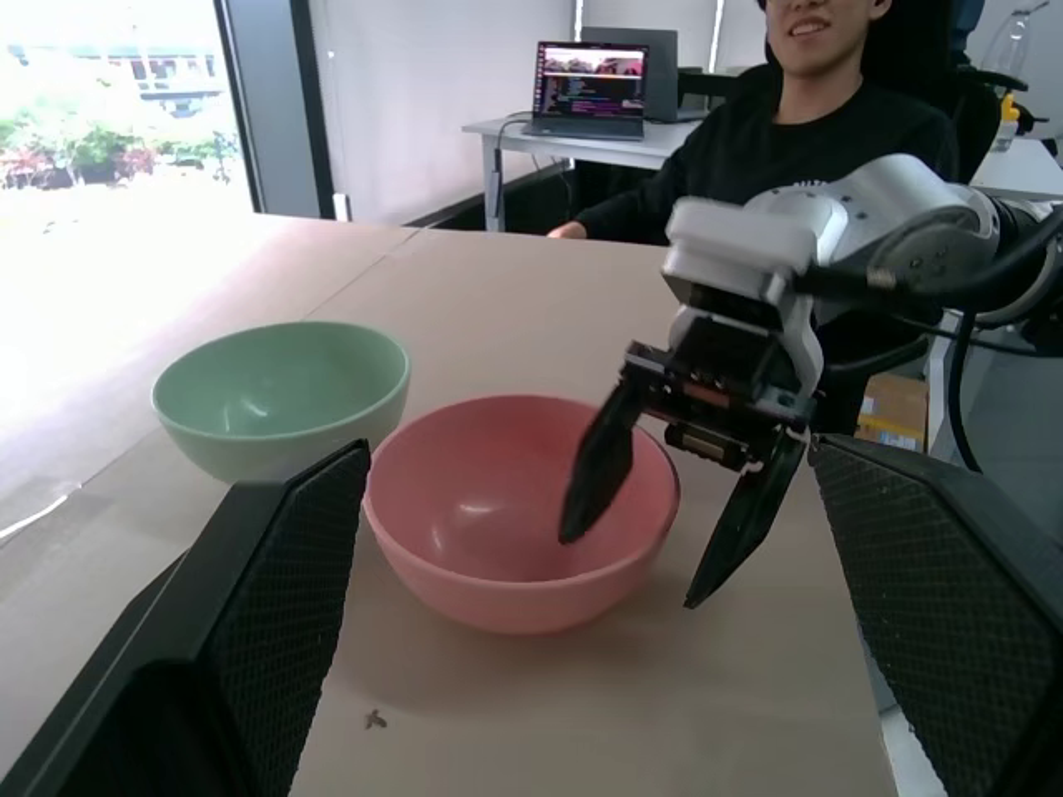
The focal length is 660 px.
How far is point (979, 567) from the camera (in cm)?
6.6
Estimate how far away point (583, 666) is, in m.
0.250
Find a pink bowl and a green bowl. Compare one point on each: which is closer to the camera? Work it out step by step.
Pink bowl: pixel (470, 480), depth ≈ 32.8 cm
Green bowl: pixel (263, 399), depth ≈ 38.3 cm
Compare the depths: 32.8 < 38.3
Closer: pink bowl
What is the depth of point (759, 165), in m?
0.915
